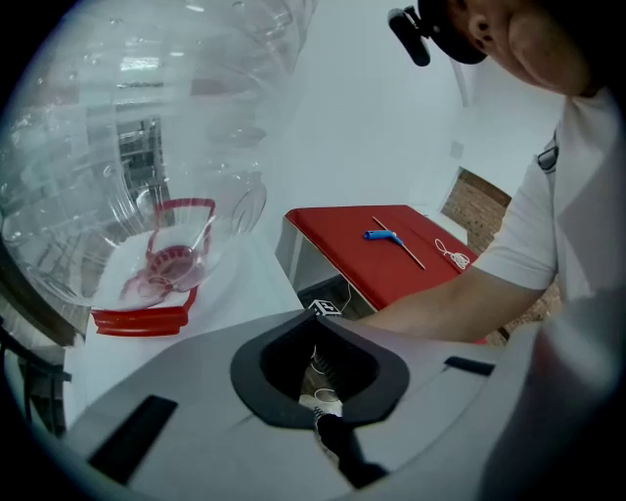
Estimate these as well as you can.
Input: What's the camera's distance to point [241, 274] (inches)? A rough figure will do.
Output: I'd estimate 7 in.
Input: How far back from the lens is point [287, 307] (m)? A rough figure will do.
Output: Looks like 0.17 m.
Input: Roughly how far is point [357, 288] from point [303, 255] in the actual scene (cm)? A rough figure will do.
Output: Just about 41 cm.
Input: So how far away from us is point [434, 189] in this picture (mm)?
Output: Somewhere near 1309 mm.
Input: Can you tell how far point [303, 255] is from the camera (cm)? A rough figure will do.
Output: About 74 cm from the camera.
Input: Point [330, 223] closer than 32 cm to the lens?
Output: nope
